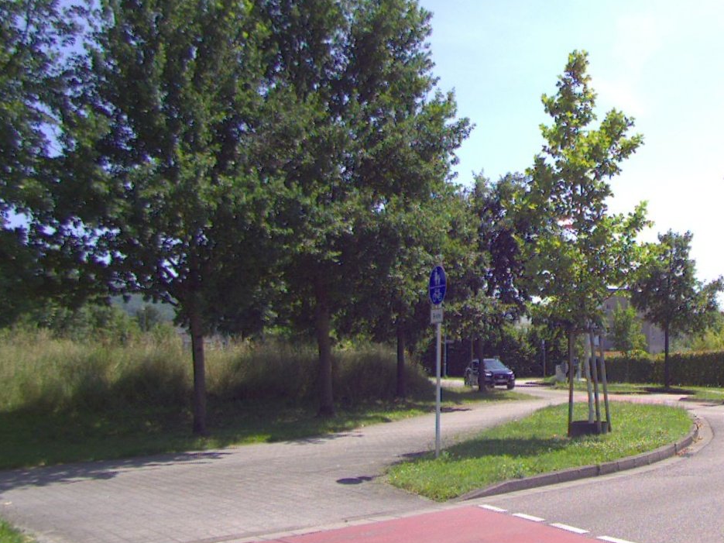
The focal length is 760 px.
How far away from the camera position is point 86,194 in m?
15.2

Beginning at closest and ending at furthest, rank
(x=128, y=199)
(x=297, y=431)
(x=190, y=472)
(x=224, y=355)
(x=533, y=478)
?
1. (x=533, y=478)
2. (x=190, y=472)
3. (x=128, y=199)
4. (x=297, y=431)
5. (x=224, y=355)

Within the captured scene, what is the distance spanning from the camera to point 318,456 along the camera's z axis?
41.5 ft

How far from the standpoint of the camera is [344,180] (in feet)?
65.5

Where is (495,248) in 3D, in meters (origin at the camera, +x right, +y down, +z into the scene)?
(6.20, -1.09, 35.27)

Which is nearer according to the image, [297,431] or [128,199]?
[128,199]

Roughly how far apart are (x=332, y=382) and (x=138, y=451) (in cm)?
1202

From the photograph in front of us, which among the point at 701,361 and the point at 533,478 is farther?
the point at 701,361

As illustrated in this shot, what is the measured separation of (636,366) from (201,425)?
128 feet

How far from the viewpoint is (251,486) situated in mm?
9961

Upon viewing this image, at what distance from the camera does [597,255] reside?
47.7 feet

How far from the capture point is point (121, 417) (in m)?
20.2

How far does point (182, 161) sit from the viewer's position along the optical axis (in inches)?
569

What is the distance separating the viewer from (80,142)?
47.1ft

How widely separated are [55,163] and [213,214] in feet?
12.5

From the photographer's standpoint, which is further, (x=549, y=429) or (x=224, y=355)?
(x=224, y=355)

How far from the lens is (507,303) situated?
31574mm

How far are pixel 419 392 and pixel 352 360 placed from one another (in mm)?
2752

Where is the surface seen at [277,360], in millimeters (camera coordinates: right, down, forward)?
(-2736, 2890, 26483)

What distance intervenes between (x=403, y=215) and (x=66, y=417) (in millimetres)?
9299

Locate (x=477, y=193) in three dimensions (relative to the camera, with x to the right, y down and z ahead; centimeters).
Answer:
(500, -325, 3293)

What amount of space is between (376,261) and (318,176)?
385 centimetres

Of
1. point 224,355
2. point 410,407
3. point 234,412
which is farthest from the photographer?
point 224,355
